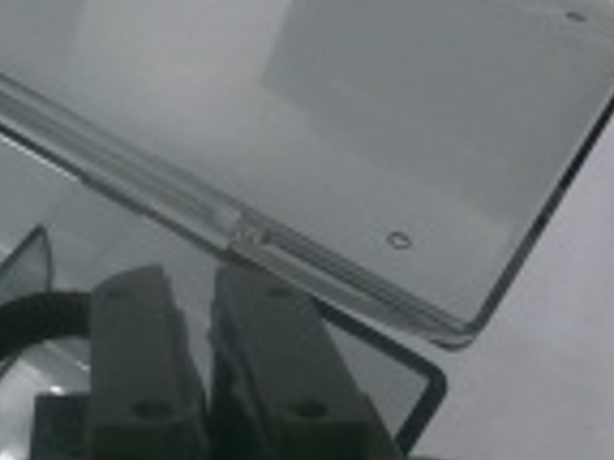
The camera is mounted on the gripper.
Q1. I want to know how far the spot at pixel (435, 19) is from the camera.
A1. 20.3 centimetres

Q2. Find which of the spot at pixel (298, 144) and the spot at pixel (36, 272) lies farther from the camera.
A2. The spot at pixel (298, 144)

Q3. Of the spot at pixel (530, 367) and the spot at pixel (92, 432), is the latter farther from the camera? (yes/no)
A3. No

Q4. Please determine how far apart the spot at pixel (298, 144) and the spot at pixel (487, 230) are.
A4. 3.7 centimetres

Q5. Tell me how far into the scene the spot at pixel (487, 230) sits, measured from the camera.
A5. 17.7 centimetres

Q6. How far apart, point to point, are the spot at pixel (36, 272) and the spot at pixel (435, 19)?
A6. 10.4 centimetres

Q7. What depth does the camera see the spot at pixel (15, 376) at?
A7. 14.2 centimetres

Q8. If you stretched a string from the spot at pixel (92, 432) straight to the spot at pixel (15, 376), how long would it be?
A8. 7.7 centimetres

